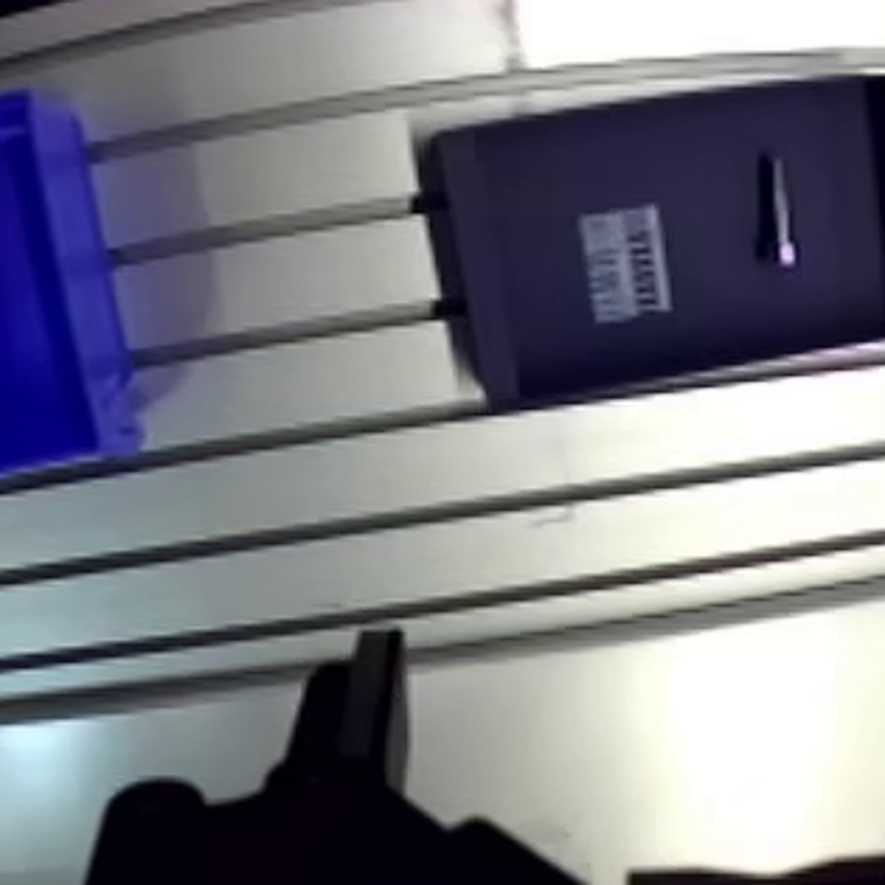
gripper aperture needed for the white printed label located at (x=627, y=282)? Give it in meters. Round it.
0.04 meters

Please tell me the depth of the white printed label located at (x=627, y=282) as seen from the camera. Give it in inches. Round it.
19 inches

